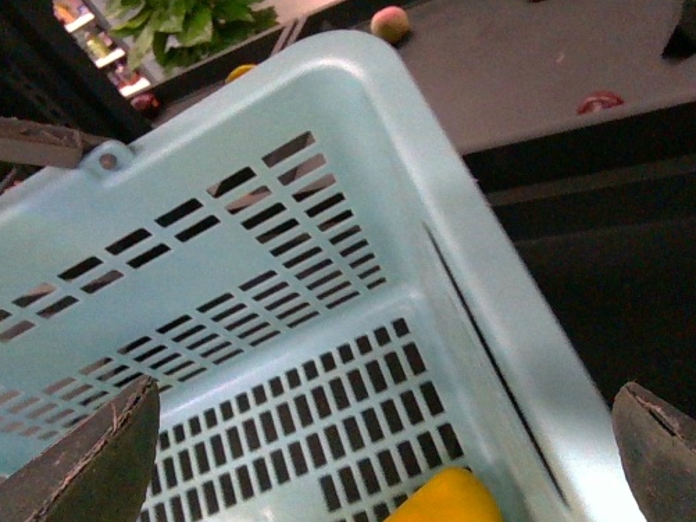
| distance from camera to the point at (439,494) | 27.6 cm. |
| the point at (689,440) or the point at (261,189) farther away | The point at (261,189). |
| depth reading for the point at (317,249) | 30.8 cm. |
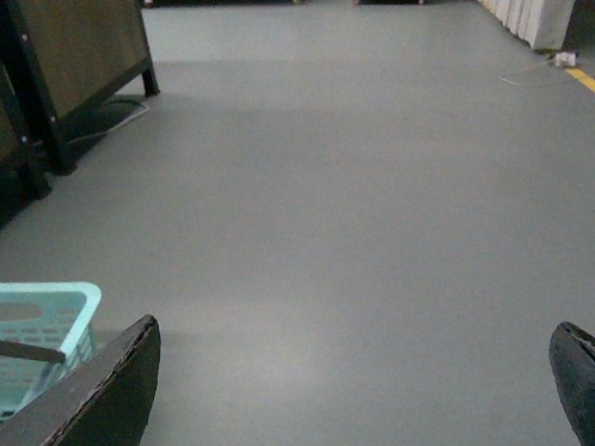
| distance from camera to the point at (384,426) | 66.4 cm. |
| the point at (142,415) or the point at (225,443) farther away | The point at (225,443). |
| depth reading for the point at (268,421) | 68.5 cm. |
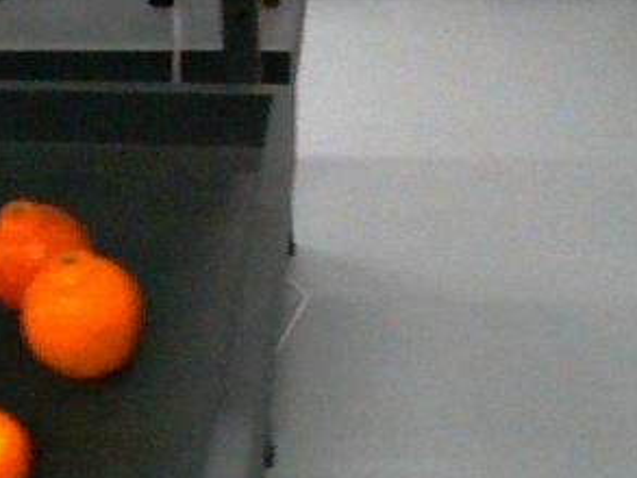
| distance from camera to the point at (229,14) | 91.2 cm. |
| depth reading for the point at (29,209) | 71.0 cm. |
